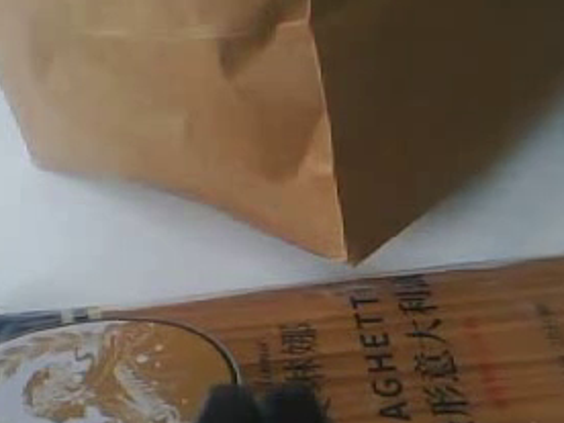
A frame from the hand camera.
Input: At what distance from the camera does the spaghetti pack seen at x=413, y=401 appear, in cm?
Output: 25.4 centimetres
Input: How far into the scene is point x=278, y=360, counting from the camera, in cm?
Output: 26.4 centimetres
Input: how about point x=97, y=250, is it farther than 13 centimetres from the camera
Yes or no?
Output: yes
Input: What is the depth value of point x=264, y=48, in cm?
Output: 24.2 centimetres
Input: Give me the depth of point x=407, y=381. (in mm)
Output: 258 millimetres
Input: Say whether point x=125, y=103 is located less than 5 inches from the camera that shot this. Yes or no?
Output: no
